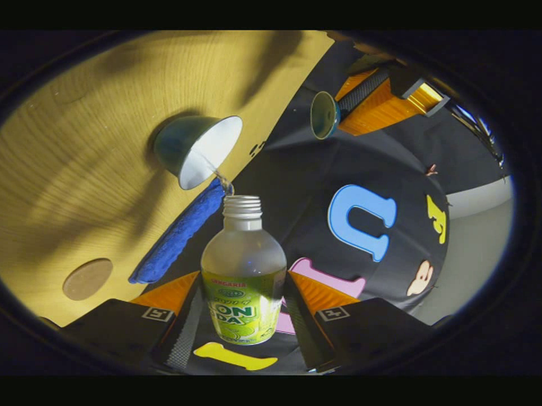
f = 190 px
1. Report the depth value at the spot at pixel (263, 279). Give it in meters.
It's about 0.106 m away.
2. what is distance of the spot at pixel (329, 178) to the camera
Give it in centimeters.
That's 65.0 cm.
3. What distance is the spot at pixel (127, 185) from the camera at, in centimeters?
The camera is 13.0 cm from the spot at pixel (127, 185).
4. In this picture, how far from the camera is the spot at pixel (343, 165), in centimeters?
The depth is 68.0 cm.
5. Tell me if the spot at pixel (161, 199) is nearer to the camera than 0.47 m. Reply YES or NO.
YES
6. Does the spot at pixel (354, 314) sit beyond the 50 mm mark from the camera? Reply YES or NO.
YES
